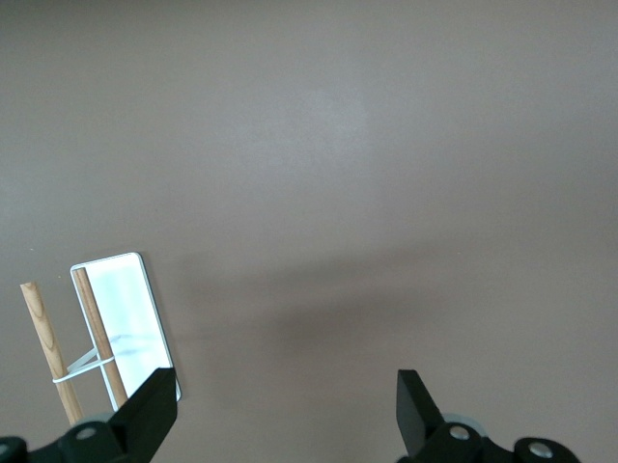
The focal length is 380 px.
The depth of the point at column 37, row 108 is 20 inches.
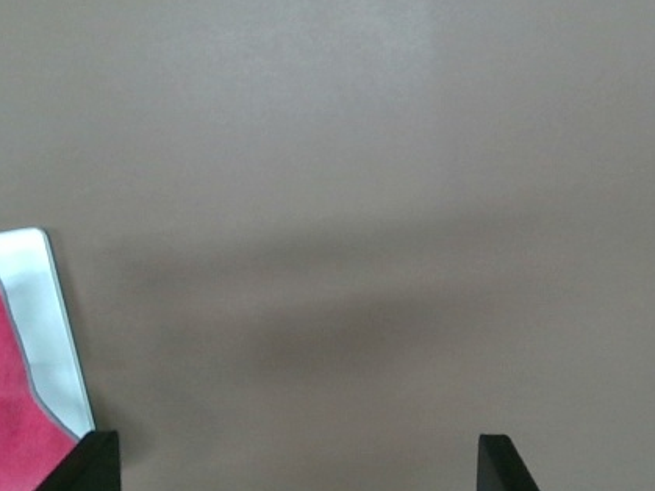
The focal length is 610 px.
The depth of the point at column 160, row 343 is 22 inches.
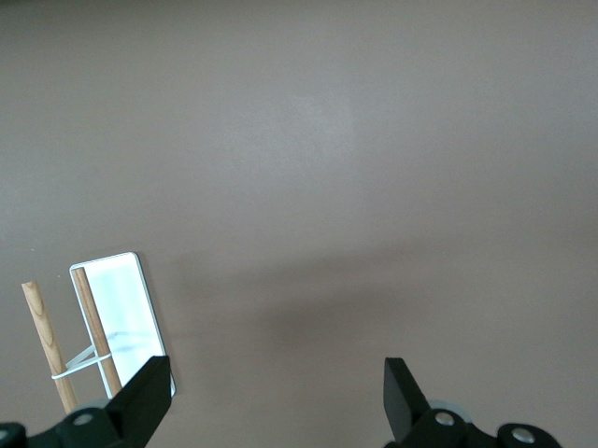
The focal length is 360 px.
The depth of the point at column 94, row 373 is 23 inches.
